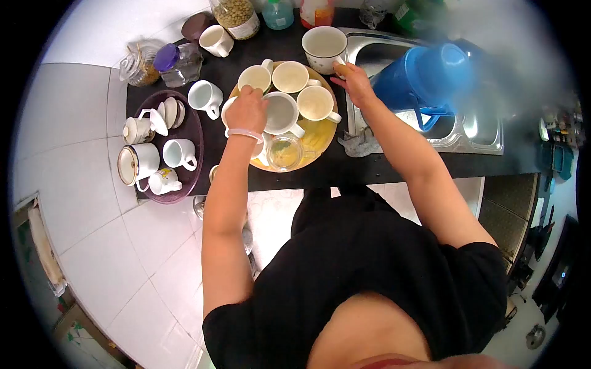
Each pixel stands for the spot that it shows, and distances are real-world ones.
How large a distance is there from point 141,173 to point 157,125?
0.16 metres

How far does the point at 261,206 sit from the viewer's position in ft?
4.33

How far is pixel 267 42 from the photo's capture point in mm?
529

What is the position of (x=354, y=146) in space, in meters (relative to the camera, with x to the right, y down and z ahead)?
(0.132, -0.104, 0.454)

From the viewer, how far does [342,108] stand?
46.1 centimetres

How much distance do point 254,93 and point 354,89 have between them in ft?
0.64

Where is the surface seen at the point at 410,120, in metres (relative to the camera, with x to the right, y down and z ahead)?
(0.403, -0.250, 0.584)

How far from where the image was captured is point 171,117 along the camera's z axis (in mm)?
442

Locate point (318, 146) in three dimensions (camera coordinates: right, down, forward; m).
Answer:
(0.043, -0.107, 0.482)

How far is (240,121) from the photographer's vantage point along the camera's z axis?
0.32 meters

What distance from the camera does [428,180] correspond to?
0.828 ft

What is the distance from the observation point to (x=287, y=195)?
1.30 meters

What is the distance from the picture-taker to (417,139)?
0.28 metres

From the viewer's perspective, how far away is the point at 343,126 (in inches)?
18.72

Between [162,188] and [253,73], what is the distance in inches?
16.23
